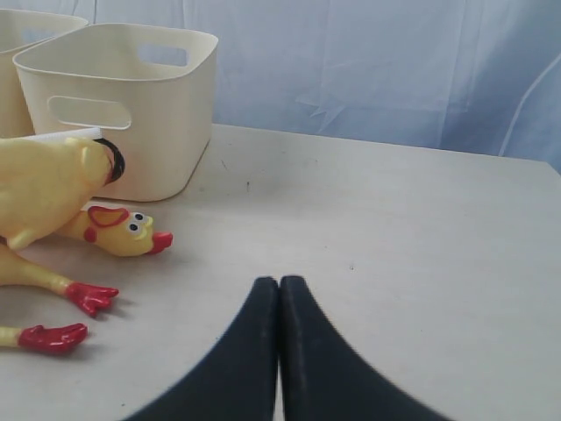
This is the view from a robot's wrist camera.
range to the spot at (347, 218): 494 millimeters
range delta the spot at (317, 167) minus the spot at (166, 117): 156 millimeters
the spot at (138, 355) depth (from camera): 323 millimeters
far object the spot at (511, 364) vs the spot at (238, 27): The spot at (238, 27)
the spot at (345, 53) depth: 742 millimeters
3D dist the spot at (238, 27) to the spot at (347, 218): 433 millimeters
